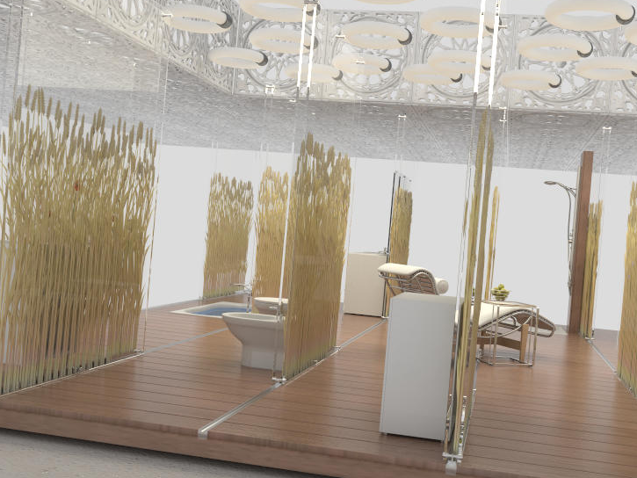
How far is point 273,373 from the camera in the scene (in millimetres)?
5262

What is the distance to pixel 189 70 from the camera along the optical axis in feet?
30.4

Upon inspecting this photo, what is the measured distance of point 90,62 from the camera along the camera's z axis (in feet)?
16.1

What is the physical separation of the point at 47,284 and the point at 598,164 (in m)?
7.06

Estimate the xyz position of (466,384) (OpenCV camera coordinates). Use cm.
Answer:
(71, 69, 369)

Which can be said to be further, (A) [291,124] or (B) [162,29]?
(A) [291,124]

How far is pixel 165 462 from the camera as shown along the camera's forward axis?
3.93 metres

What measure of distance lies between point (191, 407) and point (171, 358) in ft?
5.15

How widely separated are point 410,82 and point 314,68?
505cm

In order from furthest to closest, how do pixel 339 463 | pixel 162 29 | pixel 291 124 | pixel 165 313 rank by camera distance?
pixel 291 124
pixel 165 313
pixel 162 29
pixel 339 463

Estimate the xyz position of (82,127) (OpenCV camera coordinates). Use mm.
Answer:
(-1460, -688, 4881)

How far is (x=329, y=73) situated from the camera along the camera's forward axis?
5.74m

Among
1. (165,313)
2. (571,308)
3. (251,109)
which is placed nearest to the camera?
(165,313)

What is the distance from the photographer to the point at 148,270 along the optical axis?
19.5ft

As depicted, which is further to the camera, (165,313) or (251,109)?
(251,109)

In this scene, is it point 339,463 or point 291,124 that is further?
point 291,124

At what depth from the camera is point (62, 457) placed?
390 cm

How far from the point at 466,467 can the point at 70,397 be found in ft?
7.36

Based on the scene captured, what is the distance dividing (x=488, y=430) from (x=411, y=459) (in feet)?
2.88

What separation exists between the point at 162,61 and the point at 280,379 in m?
2.52

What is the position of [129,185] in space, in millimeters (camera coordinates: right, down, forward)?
(-1327, -375, 5542)

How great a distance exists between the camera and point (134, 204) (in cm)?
564

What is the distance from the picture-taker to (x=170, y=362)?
227 inches
